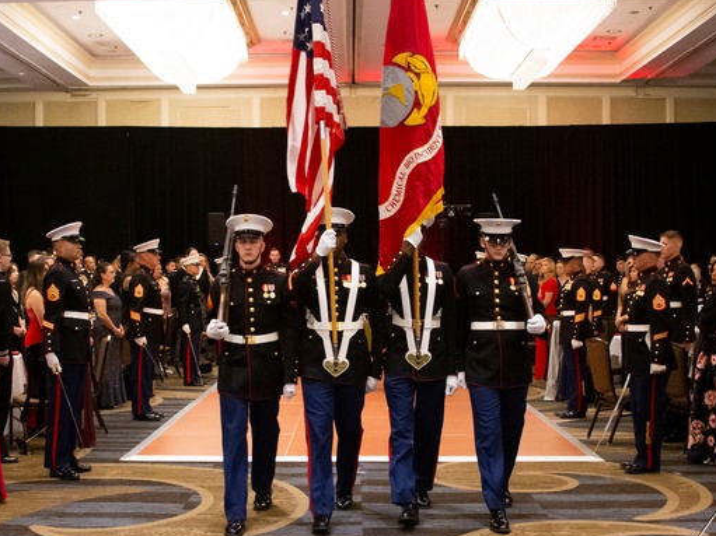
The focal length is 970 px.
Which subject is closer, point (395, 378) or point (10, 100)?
point (395, 378)

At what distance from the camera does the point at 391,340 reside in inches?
232

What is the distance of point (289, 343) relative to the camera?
5827 millimetres

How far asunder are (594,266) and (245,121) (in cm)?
830

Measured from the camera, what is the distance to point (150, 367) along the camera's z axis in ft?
35.7

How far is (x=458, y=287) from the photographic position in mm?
6255

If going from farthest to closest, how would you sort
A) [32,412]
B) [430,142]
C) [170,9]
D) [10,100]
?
[10,100] > [170,9] > [32,412] > [430,142]

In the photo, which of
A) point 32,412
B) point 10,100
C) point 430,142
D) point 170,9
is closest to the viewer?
point 430,142

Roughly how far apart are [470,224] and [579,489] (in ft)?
36.7

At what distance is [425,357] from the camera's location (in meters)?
5.78

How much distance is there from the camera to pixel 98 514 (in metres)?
6.17

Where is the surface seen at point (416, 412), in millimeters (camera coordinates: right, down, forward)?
(371, 917, 6121)

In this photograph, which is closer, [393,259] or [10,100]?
[393,259]

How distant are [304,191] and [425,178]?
0.73 metres

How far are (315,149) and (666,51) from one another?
10303mm

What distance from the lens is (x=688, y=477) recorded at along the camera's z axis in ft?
24.4

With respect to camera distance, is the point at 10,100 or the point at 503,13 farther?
the point at 10,100

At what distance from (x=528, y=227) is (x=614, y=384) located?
351 inches

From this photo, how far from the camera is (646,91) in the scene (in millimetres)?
17544

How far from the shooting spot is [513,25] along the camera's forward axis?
514 inches

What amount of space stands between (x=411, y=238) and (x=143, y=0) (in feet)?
24.8

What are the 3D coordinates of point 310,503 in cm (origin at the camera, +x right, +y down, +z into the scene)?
(-31, 155, 628)

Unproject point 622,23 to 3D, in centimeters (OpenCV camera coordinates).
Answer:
(387, -358, 1457)
